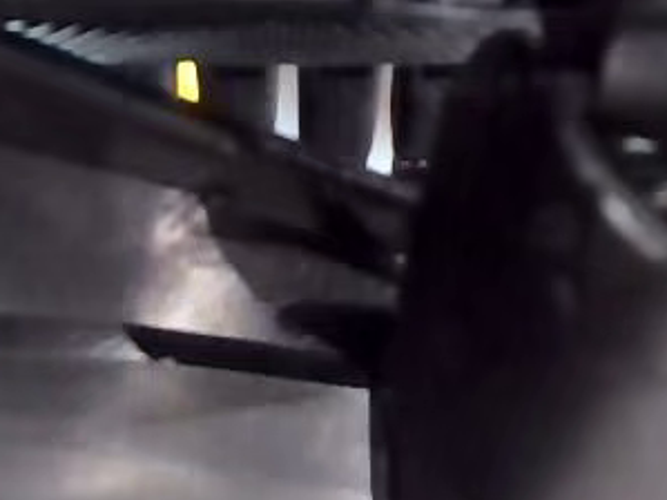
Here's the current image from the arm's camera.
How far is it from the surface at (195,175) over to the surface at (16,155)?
21 millimeters
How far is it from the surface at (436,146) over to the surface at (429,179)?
4 millimeters
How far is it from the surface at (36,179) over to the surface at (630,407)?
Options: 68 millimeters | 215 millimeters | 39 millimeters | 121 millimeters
68 millimeters
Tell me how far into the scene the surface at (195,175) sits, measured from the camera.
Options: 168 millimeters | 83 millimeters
83 millimeters
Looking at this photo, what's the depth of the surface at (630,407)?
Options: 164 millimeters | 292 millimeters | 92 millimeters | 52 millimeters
52 millimeters
